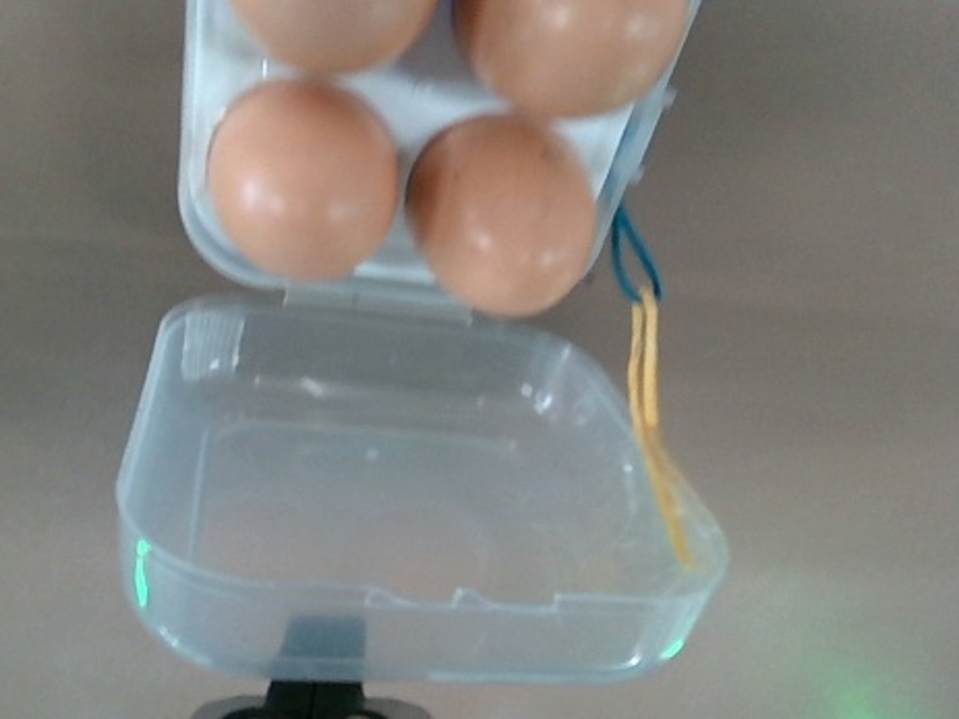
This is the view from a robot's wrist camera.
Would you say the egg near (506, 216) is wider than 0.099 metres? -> no
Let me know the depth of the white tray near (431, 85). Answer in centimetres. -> roughly 18.1 centimetres
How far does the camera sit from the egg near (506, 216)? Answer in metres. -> roughly 0.182 metres
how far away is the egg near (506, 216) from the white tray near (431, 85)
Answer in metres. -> roughly 0.034 metres
